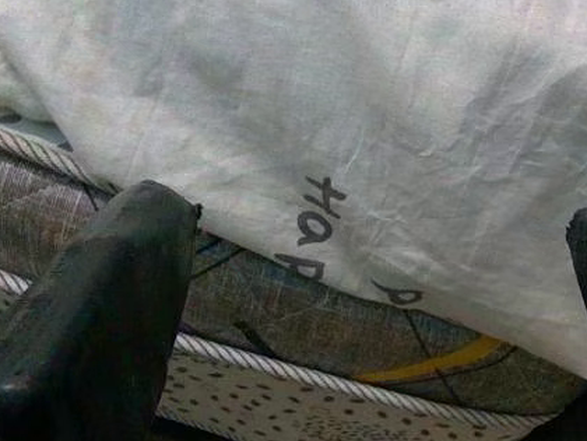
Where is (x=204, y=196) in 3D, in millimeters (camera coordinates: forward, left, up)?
(223, 34, 9)

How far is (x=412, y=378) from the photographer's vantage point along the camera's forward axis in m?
0.286

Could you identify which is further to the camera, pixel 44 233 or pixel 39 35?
pixel 44 233

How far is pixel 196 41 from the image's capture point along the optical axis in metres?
0.205

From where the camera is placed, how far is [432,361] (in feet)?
0.904

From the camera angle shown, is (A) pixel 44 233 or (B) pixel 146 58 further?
(A) pixel 44 233

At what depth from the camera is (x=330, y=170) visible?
0.209 meters

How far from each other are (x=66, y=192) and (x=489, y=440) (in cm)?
26.2

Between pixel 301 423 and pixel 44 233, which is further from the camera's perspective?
pixel 301 423

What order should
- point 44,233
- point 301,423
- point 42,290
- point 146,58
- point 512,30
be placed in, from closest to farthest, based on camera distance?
point 42,290
point 512,30
point 146,58
point 44,233
point 301,423

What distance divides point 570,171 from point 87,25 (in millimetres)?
179

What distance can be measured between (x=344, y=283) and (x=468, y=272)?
5.5 cm

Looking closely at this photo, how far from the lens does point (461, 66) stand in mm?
180

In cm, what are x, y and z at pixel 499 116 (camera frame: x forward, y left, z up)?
(18.1, -6.7, 3.4)

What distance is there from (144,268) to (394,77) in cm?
13.2

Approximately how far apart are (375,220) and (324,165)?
2.8 cm

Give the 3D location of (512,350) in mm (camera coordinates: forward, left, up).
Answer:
(262, -102, -61)

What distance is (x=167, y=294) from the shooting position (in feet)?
0.290

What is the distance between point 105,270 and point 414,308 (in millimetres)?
195

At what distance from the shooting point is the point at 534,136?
181mm

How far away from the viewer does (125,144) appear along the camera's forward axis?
0.220 m

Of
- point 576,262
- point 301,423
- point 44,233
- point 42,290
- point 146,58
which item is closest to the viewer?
point 42,290

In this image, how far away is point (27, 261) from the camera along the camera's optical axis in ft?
0.881
